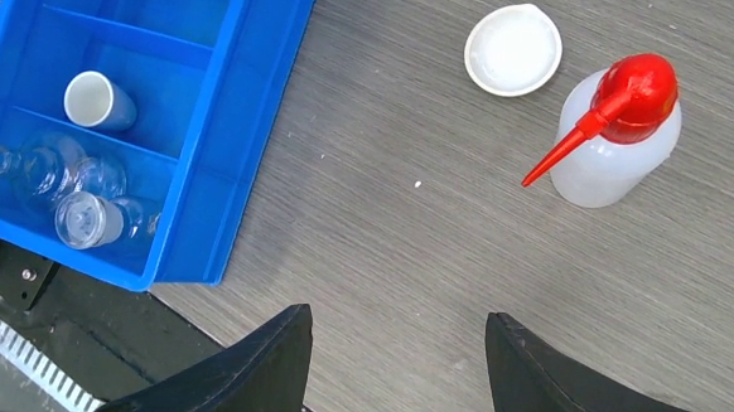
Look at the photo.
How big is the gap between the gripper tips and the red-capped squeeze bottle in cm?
About 13.9cm
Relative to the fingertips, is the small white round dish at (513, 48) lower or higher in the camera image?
Higher
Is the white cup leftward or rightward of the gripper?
Left
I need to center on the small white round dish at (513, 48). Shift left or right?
Right
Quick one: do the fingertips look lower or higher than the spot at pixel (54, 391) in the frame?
Higher
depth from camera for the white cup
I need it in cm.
About 38.9cm
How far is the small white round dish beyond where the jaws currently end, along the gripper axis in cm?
About 25.6cm
